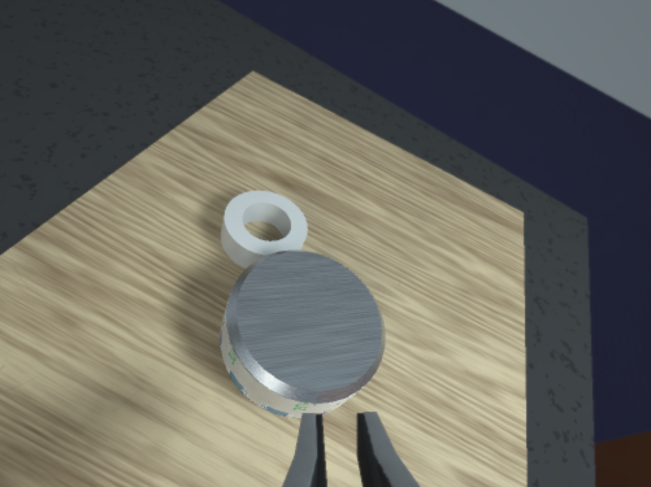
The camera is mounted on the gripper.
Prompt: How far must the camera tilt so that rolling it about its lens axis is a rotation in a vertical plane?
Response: 47 deg

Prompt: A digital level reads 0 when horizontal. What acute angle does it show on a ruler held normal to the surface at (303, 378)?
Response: 90 deg

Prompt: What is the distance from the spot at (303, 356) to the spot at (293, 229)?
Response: 9.2 cm

